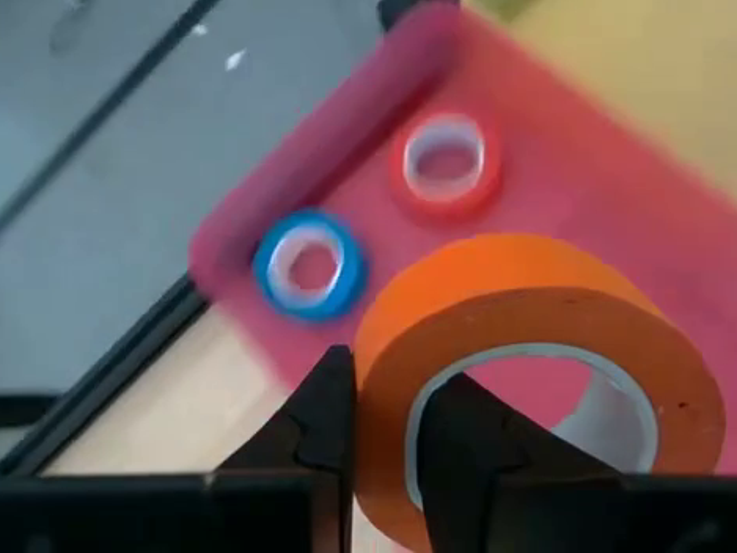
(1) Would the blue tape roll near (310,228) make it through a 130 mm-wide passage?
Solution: Yes
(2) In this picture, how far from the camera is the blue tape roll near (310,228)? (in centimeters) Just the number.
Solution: 28.6
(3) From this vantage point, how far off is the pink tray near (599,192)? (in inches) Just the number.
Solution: 10.3
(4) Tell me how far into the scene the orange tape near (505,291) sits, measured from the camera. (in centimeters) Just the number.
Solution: 7.5
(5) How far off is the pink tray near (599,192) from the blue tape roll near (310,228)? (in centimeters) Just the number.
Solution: 15.4
